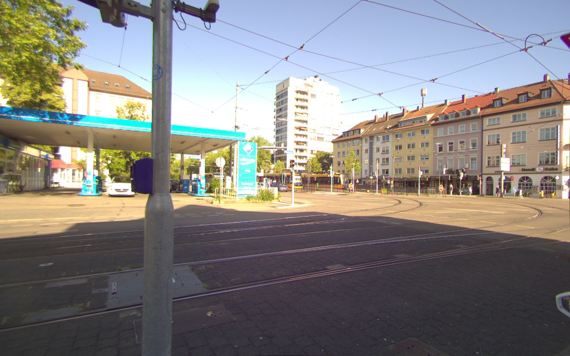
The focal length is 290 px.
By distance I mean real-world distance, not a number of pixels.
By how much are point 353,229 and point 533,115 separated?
5656 centimetres

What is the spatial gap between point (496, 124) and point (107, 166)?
66071mm

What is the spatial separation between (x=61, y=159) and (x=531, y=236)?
56.8 meters

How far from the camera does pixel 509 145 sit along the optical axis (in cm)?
5086

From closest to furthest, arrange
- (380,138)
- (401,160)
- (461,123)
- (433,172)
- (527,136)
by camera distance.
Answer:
(527,136) < (461,123) < (433,172) < (401,160) < (380,138)

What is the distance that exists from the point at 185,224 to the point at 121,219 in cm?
329

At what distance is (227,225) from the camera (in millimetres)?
8755

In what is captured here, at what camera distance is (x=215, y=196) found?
17811 millimetres

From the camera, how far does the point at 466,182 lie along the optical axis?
2246 inches

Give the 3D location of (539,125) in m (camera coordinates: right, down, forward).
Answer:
(40.85, -8.44, 47.25)

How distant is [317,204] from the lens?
18.1 metres

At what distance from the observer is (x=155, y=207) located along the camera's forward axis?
48.1 ft

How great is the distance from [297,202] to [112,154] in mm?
37436

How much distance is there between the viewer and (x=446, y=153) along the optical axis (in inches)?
2388

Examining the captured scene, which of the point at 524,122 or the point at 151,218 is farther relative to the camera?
the point at 524,122

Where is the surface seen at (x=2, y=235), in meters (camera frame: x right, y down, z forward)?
(-6.73, 1.25, 6.91)

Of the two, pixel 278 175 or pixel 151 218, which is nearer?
pixel 151 218

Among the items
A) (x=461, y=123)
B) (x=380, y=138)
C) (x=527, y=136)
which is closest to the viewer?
(x=527, y=136)

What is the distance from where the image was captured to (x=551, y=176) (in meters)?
45.0

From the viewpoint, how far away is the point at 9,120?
18.2 m

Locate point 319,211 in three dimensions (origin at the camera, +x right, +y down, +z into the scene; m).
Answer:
(1.49, 1.37, 13.46)

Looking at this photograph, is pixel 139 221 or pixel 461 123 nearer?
pixel 139 221

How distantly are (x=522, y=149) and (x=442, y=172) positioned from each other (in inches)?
554
